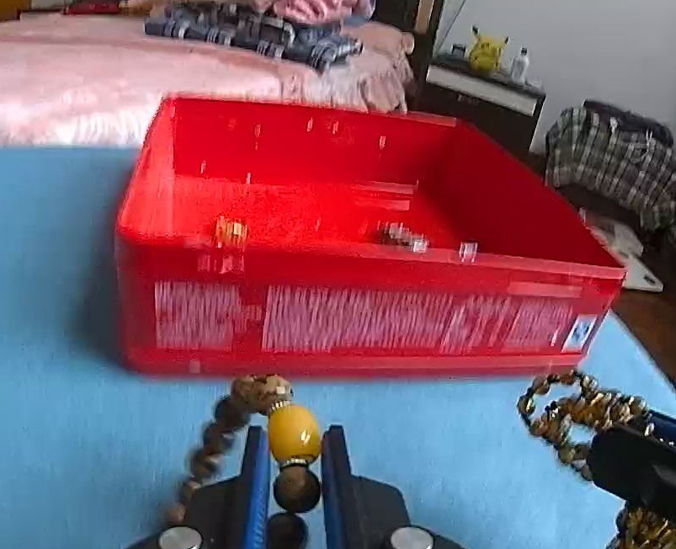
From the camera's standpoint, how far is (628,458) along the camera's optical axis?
11.3 cm

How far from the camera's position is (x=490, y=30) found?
211.2cm

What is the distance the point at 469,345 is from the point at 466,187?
0.640 feet

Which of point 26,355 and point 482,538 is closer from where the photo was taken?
point 482,538

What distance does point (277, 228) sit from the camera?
33.9 cm

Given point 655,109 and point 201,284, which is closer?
point 201,284

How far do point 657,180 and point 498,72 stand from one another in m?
0.799

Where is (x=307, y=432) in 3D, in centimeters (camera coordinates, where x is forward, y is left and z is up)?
(11.6, 0.7, -3.6)

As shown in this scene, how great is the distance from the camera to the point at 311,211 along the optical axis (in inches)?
14.59

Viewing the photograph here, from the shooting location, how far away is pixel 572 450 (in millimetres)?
132

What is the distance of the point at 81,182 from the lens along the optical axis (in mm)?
360

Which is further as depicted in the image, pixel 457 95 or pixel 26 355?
pixel 457 95

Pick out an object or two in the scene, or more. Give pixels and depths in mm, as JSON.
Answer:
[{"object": "yellow bead", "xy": [293, 431], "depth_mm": 115}]

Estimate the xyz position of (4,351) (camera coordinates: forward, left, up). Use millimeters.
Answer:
(198, 151, -32)

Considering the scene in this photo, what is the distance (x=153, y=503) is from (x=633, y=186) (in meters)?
2.225

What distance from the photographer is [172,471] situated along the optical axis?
16.9 cm

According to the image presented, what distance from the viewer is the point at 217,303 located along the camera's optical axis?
19.2 cm

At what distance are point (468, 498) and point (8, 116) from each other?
728mm
